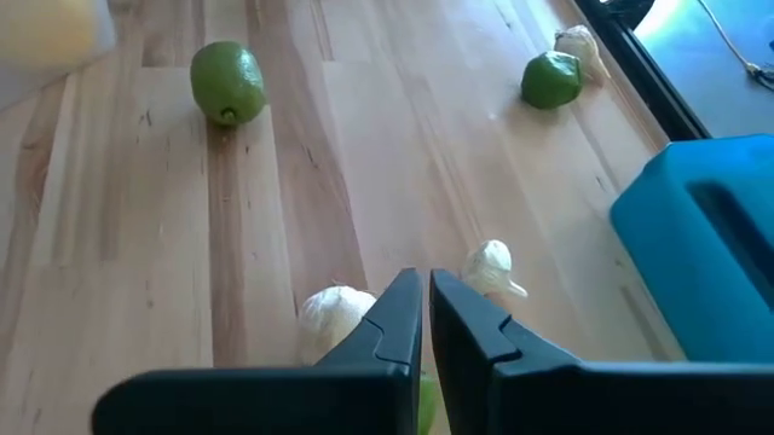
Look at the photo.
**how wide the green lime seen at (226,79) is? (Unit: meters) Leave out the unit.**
0.043

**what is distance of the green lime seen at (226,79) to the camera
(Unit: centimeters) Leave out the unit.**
24.4

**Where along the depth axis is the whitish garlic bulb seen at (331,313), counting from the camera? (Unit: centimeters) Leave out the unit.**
18.5

